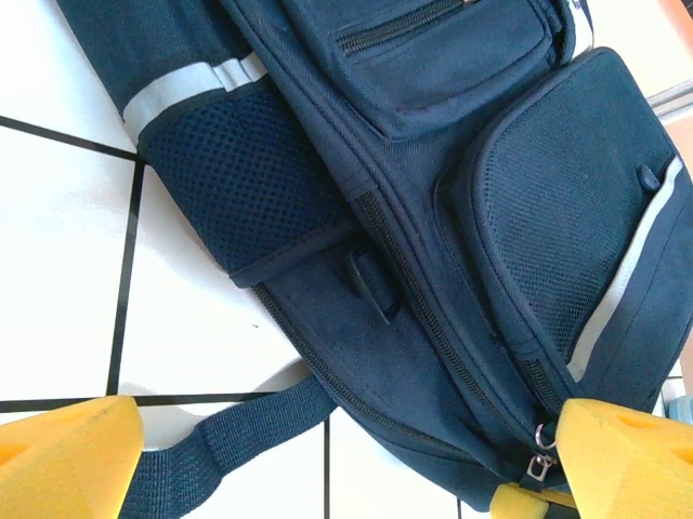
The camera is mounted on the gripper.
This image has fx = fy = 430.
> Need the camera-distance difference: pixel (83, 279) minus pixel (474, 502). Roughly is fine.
Approx. -65 mm
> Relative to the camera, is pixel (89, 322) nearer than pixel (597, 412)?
No
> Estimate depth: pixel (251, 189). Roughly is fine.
Approx. 160 mm
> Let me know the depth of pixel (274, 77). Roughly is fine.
Approx. 160 mm
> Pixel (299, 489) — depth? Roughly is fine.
Approx. 197 mm
